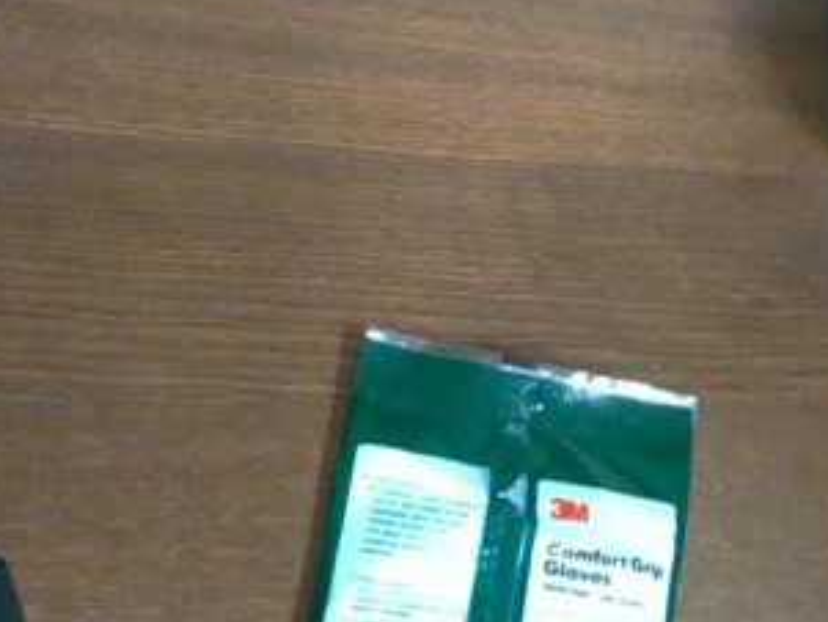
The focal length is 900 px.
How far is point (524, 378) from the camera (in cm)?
35.9
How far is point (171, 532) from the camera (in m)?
0.321
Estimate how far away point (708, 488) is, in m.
0.366
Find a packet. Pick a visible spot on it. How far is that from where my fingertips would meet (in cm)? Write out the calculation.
Where the fingertips would meet: pixel (462, 604), depth: about 9.5 cm
Packet: pixel (507, 521), depth: about 34.2 cm
Forward = object depth - fingertip depth = 34.2 - 9.5 = 24.7 cm
Right of the fingertips: about 1.5 cm
Down from the fingertips: about 5.5 cm
Total distance = sqrt(forward^2 + right^2 + down^2) = sqrt(24.7^2 + 1.5^2 + 5.5^2) = 25.3 cm
